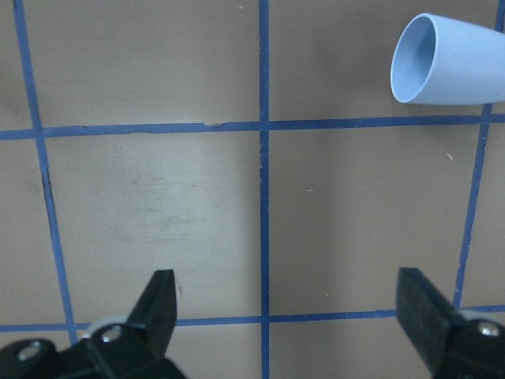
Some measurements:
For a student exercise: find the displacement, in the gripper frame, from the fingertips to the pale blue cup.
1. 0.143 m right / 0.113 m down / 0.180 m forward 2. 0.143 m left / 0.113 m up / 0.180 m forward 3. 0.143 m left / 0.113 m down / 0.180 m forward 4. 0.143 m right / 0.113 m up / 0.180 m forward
4

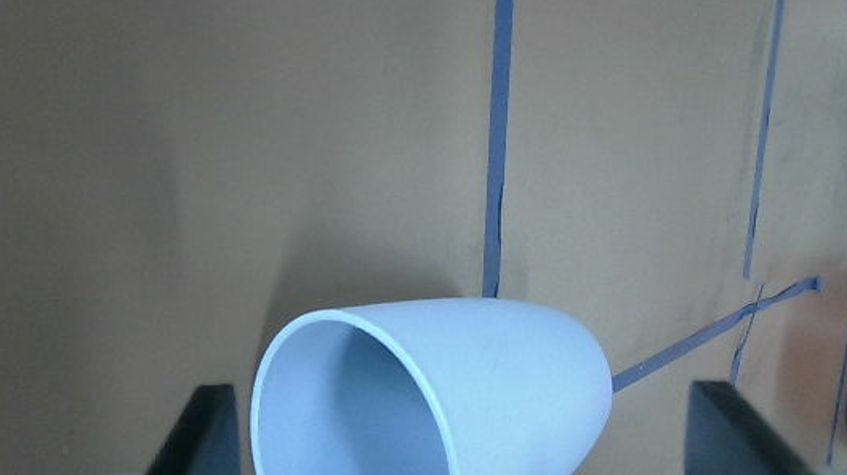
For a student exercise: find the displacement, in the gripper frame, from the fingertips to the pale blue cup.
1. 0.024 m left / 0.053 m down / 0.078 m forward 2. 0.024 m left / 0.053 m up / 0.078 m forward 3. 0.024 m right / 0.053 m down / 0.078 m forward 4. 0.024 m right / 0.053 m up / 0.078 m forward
1

